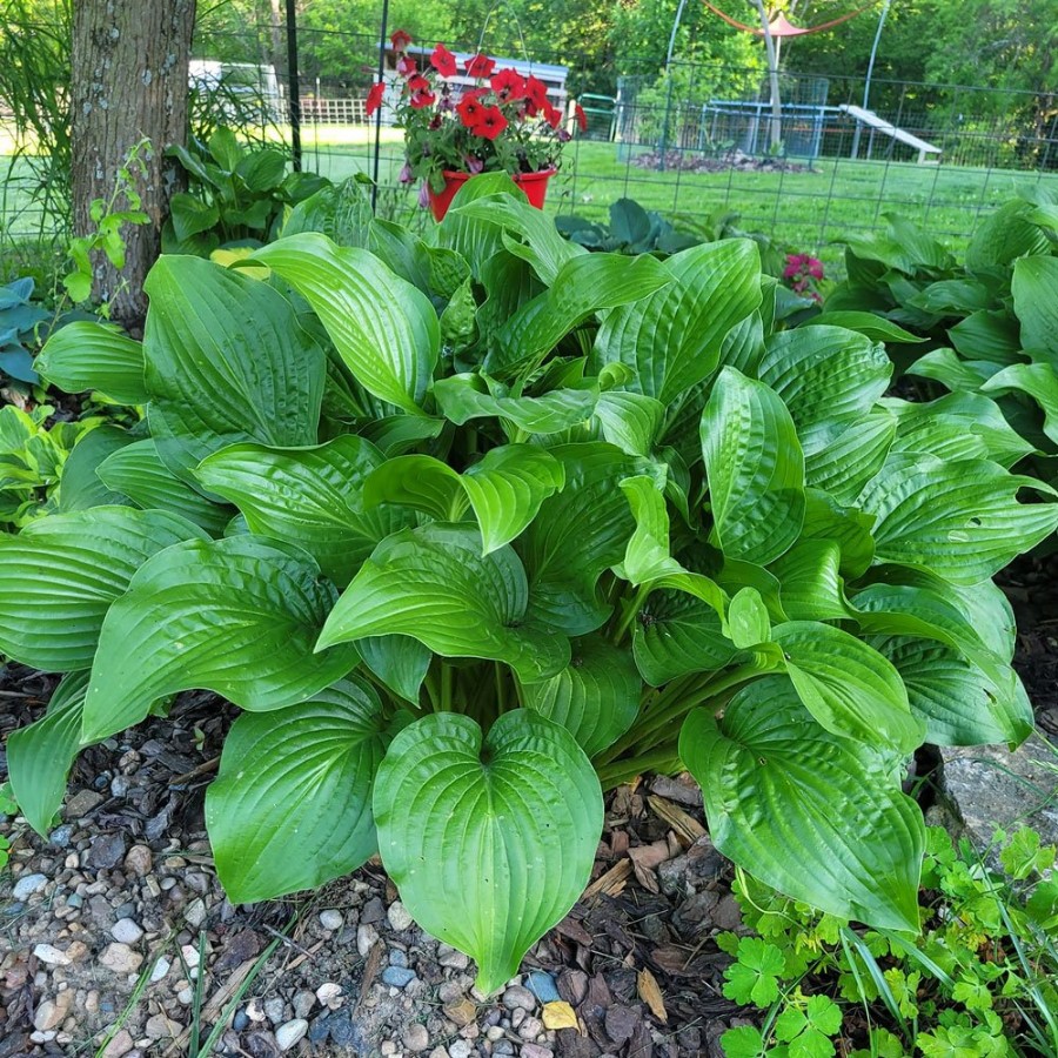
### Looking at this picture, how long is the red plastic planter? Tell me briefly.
Around 0.26 metres long.

